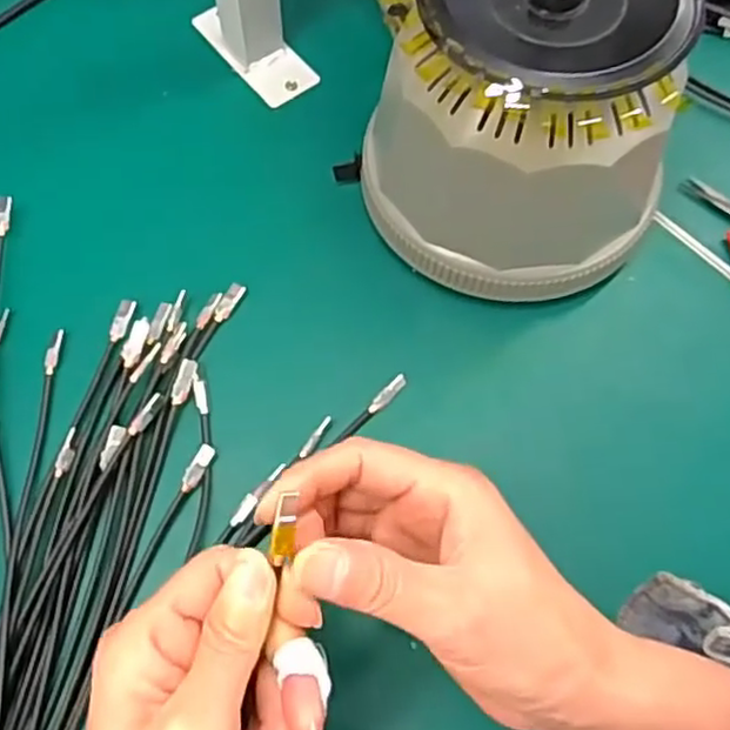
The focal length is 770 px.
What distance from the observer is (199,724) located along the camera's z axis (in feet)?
0.756

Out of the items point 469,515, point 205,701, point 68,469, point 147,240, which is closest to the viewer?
point 205,701

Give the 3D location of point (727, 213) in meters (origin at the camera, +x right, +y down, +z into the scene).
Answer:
(0.204, -0.088, 0.447)

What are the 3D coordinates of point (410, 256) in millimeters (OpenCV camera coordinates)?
(24, -61, 423)

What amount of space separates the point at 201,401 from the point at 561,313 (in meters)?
0.195

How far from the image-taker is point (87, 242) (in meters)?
0.435

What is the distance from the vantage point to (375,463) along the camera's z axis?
275mm

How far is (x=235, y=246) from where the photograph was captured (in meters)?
0.445

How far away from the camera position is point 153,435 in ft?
1.281

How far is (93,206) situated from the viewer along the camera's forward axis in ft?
1.457

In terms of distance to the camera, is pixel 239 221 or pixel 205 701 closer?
pixel 205 701

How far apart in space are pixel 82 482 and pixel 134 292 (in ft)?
0.362

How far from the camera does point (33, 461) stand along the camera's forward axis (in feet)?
1.279

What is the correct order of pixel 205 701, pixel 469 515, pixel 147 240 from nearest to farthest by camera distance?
pixel 205 701
pixel 469 515
pixel 147 240

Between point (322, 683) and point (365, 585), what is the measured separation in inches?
1.36

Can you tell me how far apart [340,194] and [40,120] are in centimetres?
19.8

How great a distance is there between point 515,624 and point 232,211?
11.49 inches

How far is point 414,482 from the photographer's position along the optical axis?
275mm

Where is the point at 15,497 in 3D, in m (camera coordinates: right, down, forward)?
(-0.173, 0.065, 0.381)

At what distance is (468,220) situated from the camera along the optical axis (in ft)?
1.293

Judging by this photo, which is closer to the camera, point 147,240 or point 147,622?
point 147,622

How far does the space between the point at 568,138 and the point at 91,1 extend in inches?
14.41

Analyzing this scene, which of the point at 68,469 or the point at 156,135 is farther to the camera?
the point at 156,135
